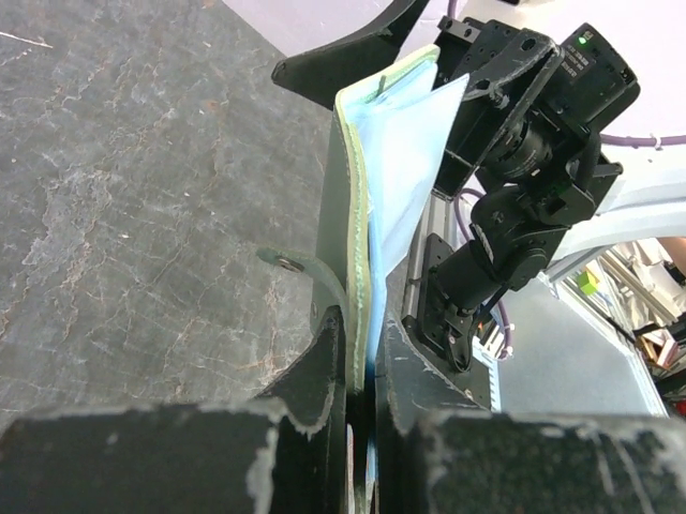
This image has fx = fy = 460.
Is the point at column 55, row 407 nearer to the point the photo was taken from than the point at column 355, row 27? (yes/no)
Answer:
Yes
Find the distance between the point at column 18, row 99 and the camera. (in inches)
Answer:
~12.6 inches
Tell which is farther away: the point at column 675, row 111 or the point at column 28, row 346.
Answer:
The point at column 675, row 111
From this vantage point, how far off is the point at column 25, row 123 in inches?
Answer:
~12.3 inches
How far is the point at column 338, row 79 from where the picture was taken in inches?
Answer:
~12.3 inches
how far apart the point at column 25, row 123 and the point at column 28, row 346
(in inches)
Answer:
~6.4 inches
